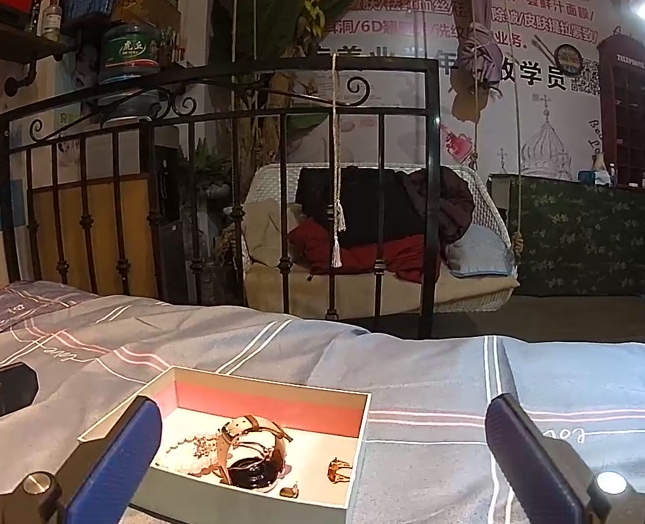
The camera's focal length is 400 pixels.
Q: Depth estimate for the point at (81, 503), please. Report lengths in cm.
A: Roughly 6 centimetres from the viewpoint.
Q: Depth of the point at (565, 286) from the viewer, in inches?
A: That's 86 inches.
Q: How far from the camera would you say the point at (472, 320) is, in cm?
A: 184 centimetres or so.
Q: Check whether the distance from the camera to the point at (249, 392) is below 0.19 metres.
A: Nope.
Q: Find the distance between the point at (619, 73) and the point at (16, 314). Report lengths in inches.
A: About 140 inches, straight-line.
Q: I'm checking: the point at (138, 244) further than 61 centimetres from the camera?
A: Yep.
